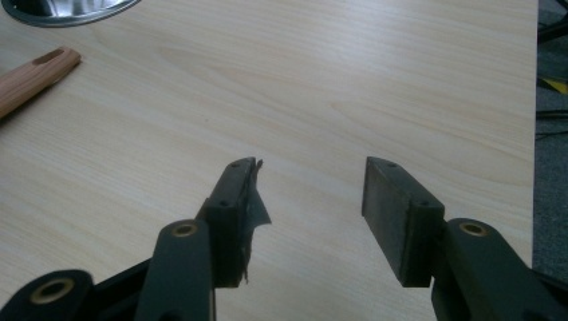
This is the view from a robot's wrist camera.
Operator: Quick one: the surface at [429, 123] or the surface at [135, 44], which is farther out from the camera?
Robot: The surface at [135, 44]
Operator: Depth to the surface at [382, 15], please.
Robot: 24.3 cm
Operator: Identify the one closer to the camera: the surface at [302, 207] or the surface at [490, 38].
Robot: The surface at [302, 207]
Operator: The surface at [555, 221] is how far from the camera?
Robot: 63.1 cm
